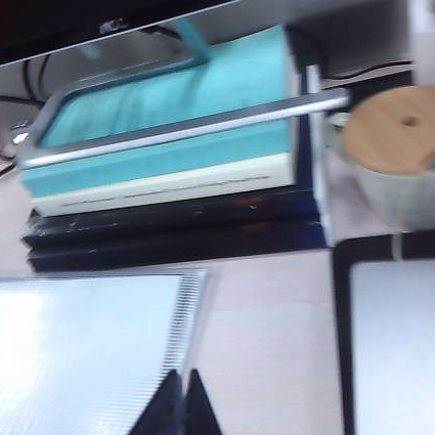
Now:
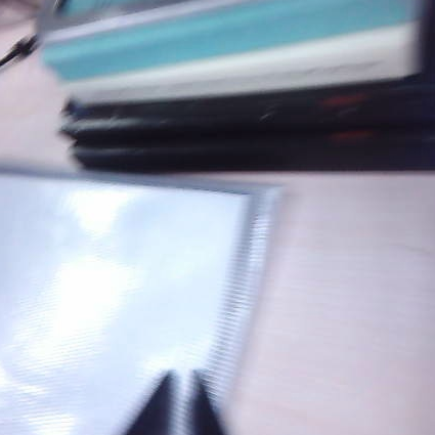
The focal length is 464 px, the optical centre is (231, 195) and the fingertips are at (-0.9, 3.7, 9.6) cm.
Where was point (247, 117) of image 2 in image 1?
[180, 215]
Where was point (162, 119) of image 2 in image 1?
[114, 222]
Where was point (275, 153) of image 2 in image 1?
[201, 241]
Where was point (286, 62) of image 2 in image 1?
[209, 177]
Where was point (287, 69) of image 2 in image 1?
[208, 182]
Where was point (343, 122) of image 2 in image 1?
[249, 216]
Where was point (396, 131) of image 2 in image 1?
[286, 221]
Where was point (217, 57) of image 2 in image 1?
[160, 175]
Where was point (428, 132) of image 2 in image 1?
[307, 220]
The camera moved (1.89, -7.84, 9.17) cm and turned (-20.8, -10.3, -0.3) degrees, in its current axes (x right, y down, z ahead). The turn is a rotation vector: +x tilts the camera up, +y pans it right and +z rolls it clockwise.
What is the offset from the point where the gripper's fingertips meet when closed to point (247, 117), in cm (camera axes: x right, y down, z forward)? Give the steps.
Match in image 1: (180, 215)
Lens distortion: small
Without the rotation = (180, 215) rotated by (20.8, 10.3, 0.3) degrees = (265, 41)
Parallax in y = 41 − 117 = -76 px
Pixels from centre = 41 − 195 = -154 px
Depth = (focal length × move down − pixels from centre × move ahead) ÷ parallax = (464 × (-7.84) − (-154) × 9.17) ÷ (-76) = (-3637.76 − (-1412.18)) ÷ (-76) = -2225.58 ÷ (-76) = 29.3 cm
Right of the camera = (x − centre x) × depth ÷ focal length = (247 − 231) × 29.3 ÷ 464 = 1.0 cm
Down from the camera = (y − centre y) × depth ÷ focal length = (117 − 195) × 29.3 ÷ 464 = -4.9 cm
From the fingertips = (right, down, depth) − fingertips = (1.0, -4.9, 29.3) − (-0.9, 3.7, 9.6) = (1.9, -8.6, 19.7) cm
Between the fingers? no
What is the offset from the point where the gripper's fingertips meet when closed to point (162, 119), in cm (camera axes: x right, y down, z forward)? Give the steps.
Match in image 1: (114, 222)
Lens distortion: small
Without the rotation = (114, 222) rotated by (20.8, 10.3, 0.3) degrees = (198, 50)
Parallax in y = 50 − 119 = -69 px
Pixels from centre = 50 − 195 = -145 px
Depth = (focal length × move down − pixels from centre × move ahead) ÷ parallax = (464 × (-7.84) − (-145) × 9.17) ÷ (-69) = (-3637.76 − (-1329.65)) ÷ (-69) = -2308.11 ÷ (-69) = 33.5 cm
Right of the camera = (x − centre x) × depth ÷ focal length = (162 − 231) × 33.5 ÷ 464 = -5.0 cm
Down from the camera = (y − centre y) × depth ÷ focal length = (119 − 195) × 33.5 ÷ 464 = -5.5 cm
From the fingertips = (right, down, depth) − fingertips = (-5.0, -5.5, 33.5) − (-0.9, 3.7, 9.6) = (-4.1, -9.2, 23.9) cm
Between the fingers? no
